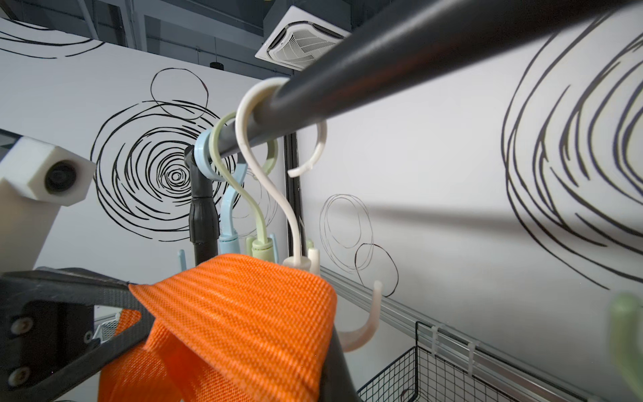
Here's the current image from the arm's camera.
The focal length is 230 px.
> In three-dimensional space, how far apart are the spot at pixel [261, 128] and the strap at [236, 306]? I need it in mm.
71
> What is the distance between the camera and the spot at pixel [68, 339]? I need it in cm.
13
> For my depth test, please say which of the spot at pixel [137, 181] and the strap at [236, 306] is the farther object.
spot at pixel [137, 181]
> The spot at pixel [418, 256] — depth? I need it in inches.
16
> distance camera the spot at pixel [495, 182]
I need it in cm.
30
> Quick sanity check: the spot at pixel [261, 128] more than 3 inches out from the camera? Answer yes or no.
yes
